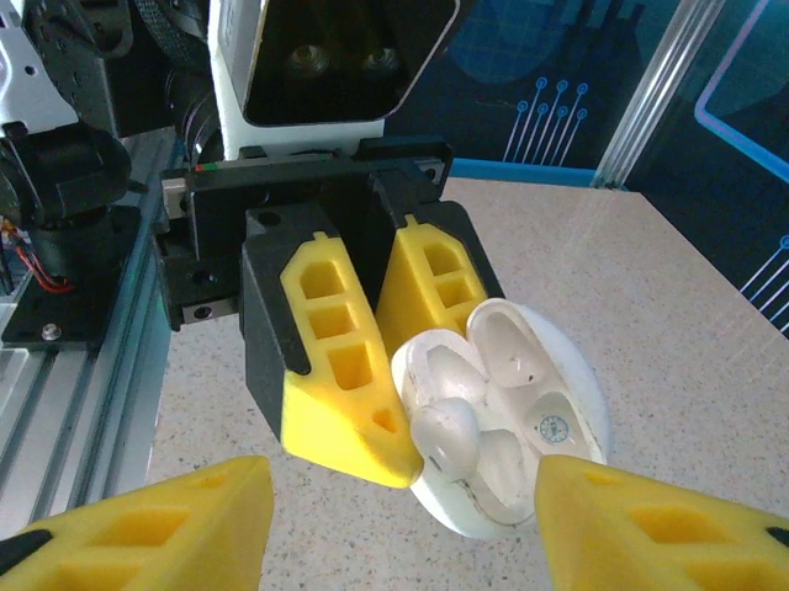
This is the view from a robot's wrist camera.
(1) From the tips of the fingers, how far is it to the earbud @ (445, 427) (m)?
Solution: The gap is 0.013 metres.
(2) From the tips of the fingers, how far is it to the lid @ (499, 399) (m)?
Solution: The gap is 0.033 metres.
